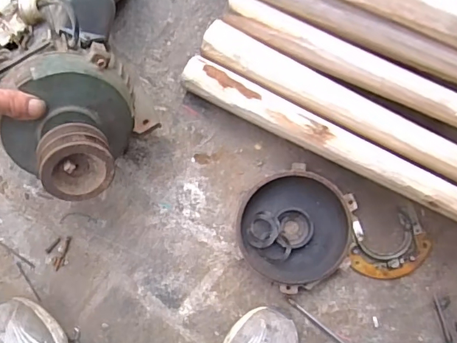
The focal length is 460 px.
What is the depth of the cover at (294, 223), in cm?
62.8
